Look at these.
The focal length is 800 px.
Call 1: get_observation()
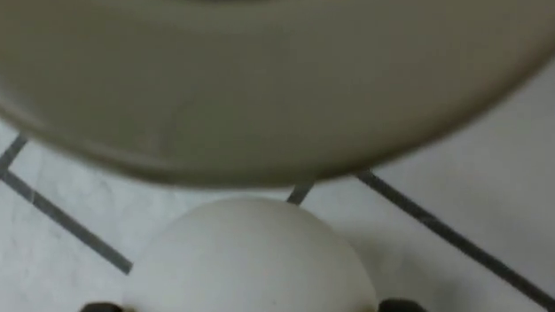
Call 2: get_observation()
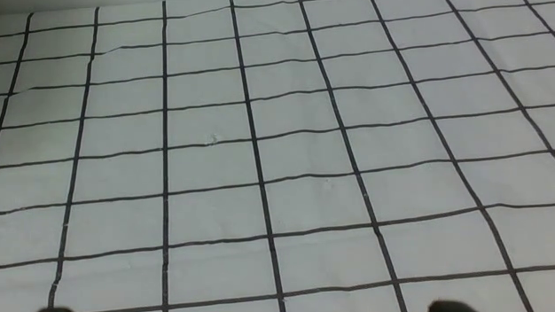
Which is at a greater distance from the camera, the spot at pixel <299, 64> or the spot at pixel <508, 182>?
the spot at pixel <299, 64>
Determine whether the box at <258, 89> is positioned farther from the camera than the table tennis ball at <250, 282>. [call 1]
no
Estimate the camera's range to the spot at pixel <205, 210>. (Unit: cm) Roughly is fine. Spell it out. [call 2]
thirty-eight centimetres
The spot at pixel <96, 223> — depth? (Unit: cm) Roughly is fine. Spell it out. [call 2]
thirty-eight centimetres
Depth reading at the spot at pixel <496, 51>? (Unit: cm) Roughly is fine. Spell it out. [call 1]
six centimetres
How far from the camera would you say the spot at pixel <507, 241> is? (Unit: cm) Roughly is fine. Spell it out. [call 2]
thirty-five centimetres
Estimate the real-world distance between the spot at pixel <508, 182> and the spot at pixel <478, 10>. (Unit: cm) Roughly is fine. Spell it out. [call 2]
eighteen centimetres
